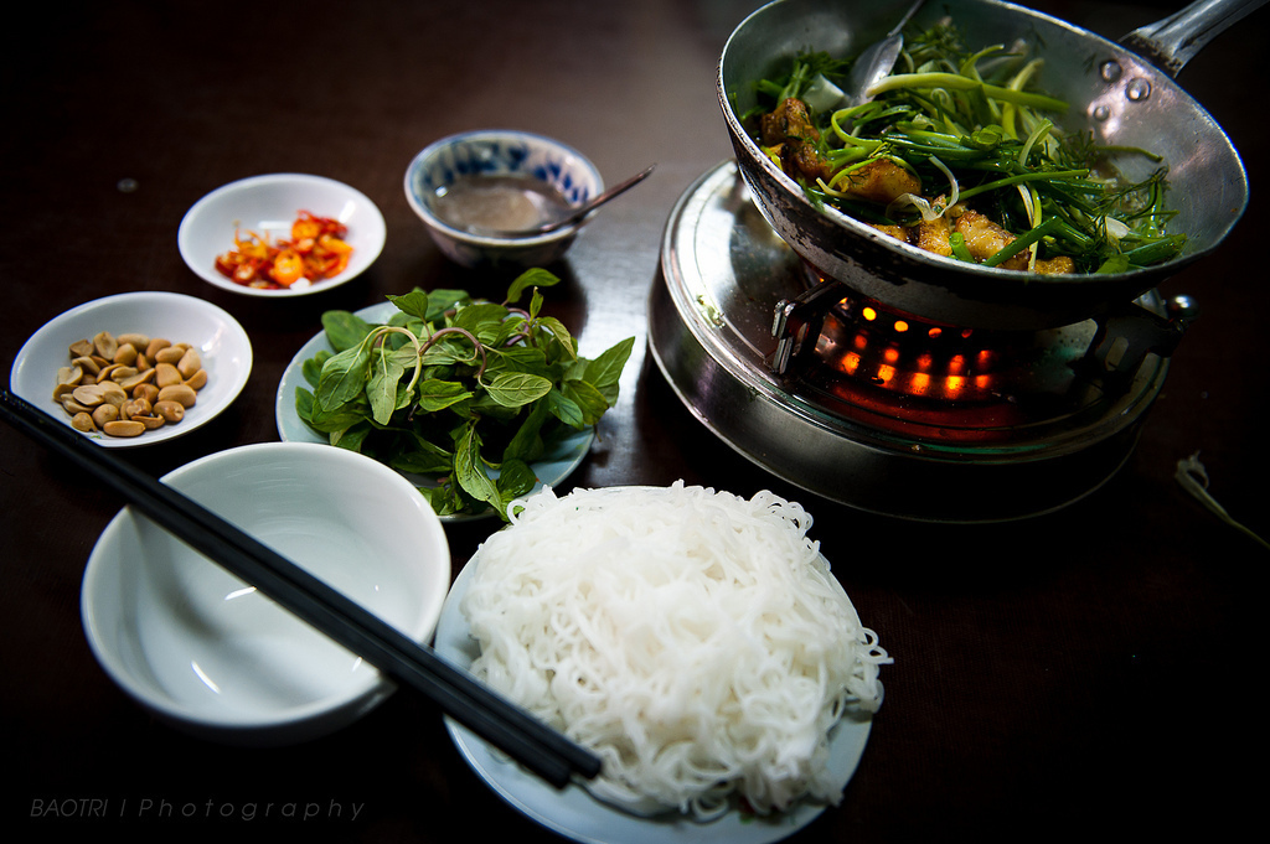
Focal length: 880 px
[INFO] the blue and white bowl located at (499,162) max extent: 10.1 cm
[INFO] depth reading for the empty white bowl located at (242,628): 29.7 cm
[INFO] object length the white plate of herb located at (453,393): 13.2 cm
[INFO] which farther the white dish of peanut located at (137,366) or the blue and white bowl located at (499,162): the blue and white bowl
[INFO] the rice noodle width (real): 13.4 cm
[INFO] the white dish of peanut located at (137,366) maximum length: 9.8 cm
[INFO] the empty white bowl located at (242,628) breadth: 12.2 cm
